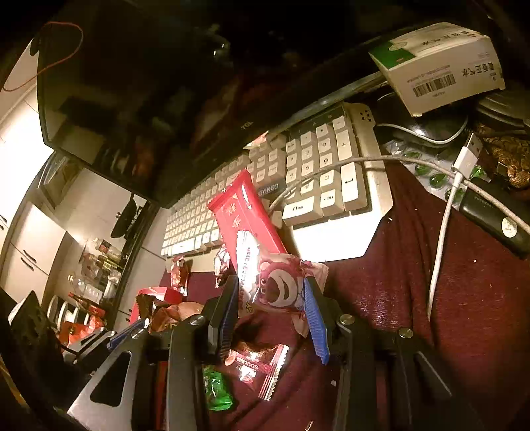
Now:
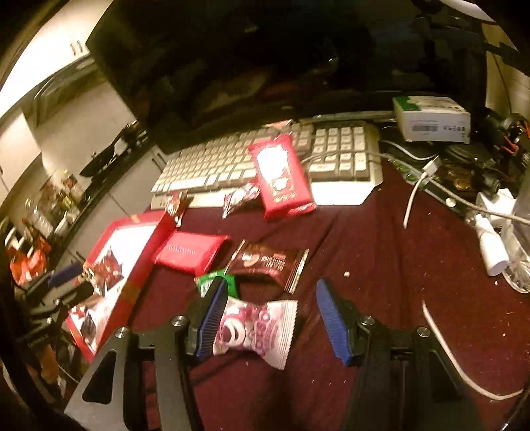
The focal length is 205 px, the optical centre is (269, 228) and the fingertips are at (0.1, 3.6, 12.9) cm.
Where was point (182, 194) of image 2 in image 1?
[180, 261]
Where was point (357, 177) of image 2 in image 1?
[350, 210]
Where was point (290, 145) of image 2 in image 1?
[251, 187]
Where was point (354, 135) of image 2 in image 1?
[335, 133]
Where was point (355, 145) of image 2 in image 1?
[338, 151]
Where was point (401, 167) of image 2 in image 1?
[418, 166]
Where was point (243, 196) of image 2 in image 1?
[219, 266]
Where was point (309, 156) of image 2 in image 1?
[282, 192]
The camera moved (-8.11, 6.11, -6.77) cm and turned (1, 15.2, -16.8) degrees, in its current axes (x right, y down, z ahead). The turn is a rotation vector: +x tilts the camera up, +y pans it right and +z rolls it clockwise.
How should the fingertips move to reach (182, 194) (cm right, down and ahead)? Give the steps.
Match in image 1: (180, 261)
Lens distortion: small
Corrected for the turn = (180, 261) rotated by (-1, -15.2, 16.8) degrees = (97, 230)
Disparity in x = 97 - 182 = -85 px
Pixels from centre = 97 - 269 = -172 px
Depth = (focal length * move right - pixels from centre * move ahead) / disparity = (205 * (-8.11) - (-172) * (-6.77)) / (-85) = (-1662.55 - 1164.44) / (-85) = -2826.99 / (-85) = 33.3 cm
Right of the camera ≈ -15.3 cm
Down from the camera ≈ -6.0 cm
Offset = (right, down, depth) - fingertips = (-15.3, -6.0, 33.3) - (0.1, 3.6, 12.9) = (-15.4, -9.6, 20.4) cm
Between the fingers? no
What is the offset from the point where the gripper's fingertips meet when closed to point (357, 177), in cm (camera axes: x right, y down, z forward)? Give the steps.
Match in image 1: (350, 210)
Lens distortion: too large to triangulate
Depth by eye ≈ 22.1 cm
Right of the camera ≈ 10.4 cm
Down from the camera ≈ -6.1 cm
Offset = (right, down, depth) - fingertips = (10.4, -6.1, 22.1) - (0.1, 3.6, 12.9) = (10.3, -9.7, 9.2) cm
Between the fingers? no
